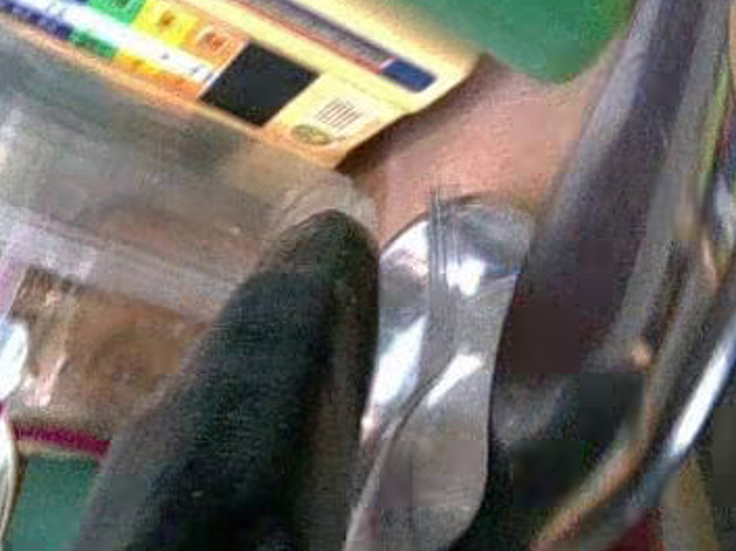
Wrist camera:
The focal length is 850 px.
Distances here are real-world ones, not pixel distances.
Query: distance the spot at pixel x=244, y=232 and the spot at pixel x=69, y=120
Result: Just about 86 millimetres.
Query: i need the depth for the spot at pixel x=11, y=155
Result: The camera is 343 millimetres from the spot at pixel x=11, y=155.
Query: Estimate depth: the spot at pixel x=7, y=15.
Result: It's roughly 349 millimetres from the lens.
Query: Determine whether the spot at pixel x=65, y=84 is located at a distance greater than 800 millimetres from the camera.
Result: no
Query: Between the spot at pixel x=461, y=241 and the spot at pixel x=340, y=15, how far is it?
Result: Somewhere around 97 millimetres.
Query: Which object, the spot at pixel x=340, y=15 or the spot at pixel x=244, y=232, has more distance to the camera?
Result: The spot at pixel x=244, y=232, I'd say.
